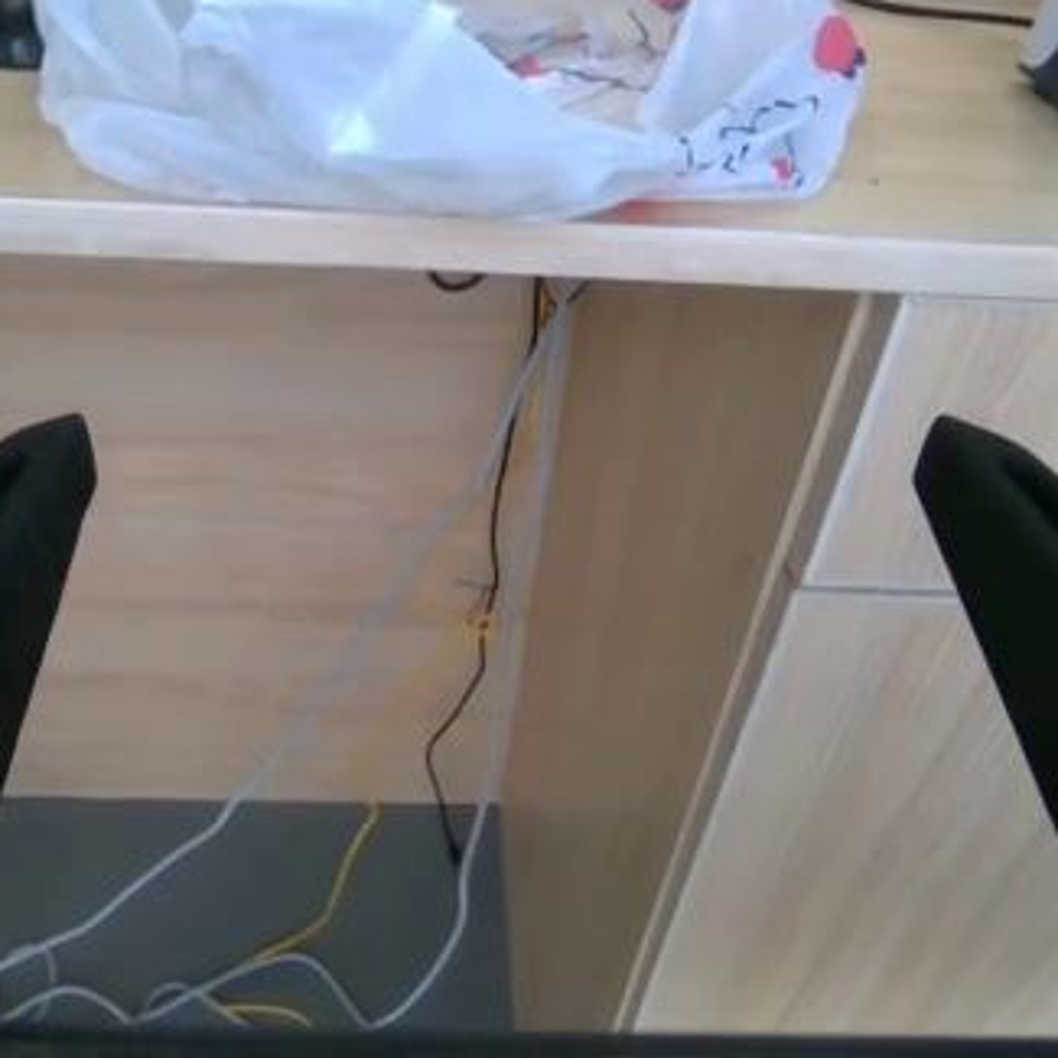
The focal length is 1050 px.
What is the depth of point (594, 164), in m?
0.261
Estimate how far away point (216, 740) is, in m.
1.168
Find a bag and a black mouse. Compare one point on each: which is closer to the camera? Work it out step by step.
Bag: pixel (275, 79), depth ≈ 23.7 cm
Black mouse: pixel (4, 21), depth ≈ 42.3 cm
Compare the depths: 23.7 < 42.3
Answer: bag
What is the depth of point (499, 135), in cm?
24.8
